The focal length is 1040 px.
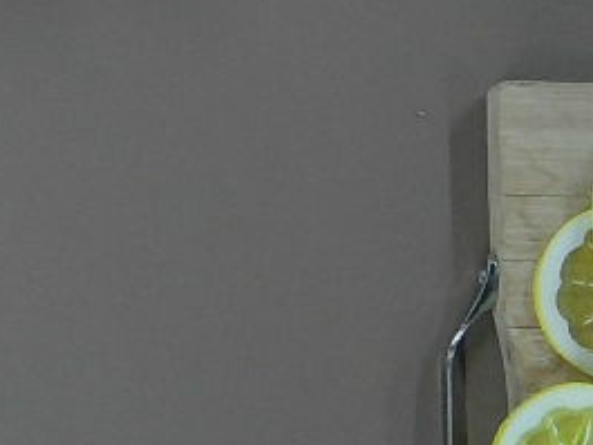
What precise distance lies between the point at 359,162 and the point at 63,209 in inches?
4.22

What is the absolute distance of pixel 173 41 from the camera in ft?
1.230

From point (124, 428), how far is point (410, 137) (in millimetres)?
144

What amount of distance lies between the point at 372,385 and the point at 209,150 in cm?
10.0

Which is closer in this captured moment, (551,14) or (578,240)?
(578,240)

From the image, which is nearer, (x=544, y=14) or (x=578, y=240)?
(x=578, y=240)

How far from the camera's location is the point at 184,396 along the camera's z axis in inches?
14.44

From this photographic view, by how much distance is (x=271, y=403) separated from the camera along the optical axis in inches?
14.53

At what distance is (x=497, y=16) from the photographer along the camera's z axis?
0.386m

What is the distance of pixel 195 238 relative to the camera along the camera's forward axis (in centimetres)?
37.1

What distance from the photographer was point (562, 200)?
1.201 ft

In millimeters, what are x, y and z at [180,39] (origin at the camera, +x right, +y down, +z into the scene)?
(-42, -67, 375)

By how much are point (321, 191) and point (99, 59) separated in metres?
0.094

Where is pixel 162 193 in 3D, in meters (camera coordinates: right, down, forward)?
(-0.048, -0.010, 0.371)

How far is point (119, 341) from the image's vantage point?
366mm

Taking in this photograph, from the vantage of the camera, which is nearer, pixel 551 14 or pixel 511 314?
pixel 511 314

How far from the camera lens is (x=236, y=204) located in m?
0.373

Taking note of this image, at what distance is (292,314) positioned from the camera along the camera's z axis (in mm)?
372

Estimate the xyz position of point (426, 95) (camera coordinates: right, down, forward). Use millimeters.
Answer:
(47, -47, 382)

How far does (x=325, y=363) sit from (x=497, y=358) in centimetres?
6.0

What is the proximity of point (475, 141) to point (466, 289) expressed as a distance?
0.173 ft
